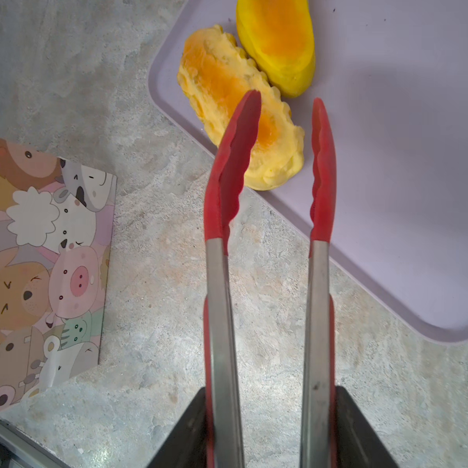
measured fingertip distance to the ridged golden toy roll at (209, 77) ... 231 mm
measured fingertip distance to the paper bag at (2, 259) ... 235 mm
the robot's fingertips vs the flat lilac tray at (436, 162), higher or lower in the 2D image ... lower
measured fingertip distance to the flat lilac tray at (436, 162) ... 215 mm
